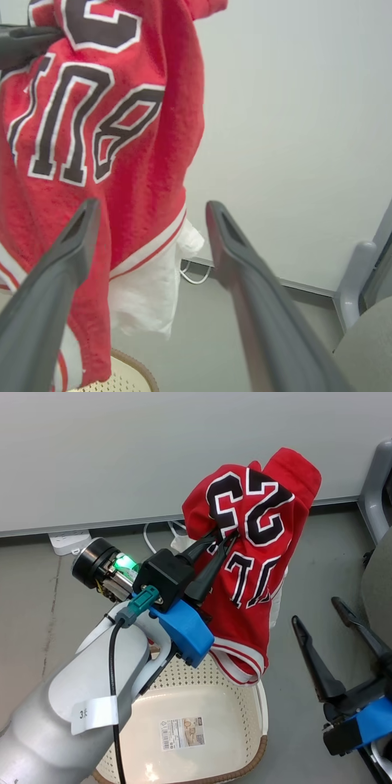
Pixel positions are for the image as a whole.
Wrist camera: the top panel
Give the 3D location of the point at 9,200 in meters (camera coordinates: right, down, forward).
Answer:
(-0.094, 0.002, 0.122)

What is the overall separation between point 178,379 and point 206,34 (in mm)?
701

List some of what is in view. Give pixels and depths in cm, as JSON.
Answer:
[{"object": "jersey", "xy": [91, 119], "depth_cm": 11.7}]

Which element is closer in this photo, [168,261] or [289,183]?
[168,261]

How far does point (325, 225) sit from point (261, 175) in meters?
0.185

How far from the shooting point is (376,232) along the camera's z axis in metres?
0.635

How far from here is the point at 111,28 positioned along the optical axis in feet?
0.370

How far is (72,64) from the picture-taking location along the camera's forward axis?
104 millimetres

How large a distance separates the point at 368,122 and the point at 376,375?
0.425 m

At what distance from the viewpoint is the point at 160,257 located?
188 mm

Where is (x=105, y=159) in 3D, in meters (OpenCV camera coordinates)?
(-0.048, -0.019, 0.135)

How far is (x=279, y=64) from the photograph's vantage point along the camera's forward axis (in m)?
0.537

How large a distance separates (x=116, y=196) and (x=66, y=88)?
0.069m

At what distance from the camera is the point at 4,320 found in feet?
0.182

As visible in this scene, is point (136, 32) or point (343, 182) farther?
point (343, 182)

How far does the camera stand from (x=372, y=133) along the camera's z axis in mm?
554

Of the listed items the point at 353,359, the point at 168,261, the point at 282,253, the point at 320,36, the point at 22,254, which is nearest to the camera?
the point at 22,254

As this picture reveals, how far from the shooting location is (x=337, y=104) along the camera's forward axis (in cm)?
54.6
